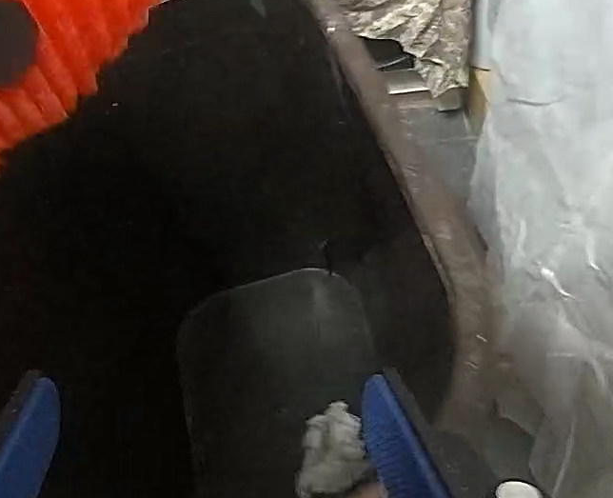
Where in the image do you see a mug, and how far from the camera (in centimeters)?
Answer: I can't see the mug here.
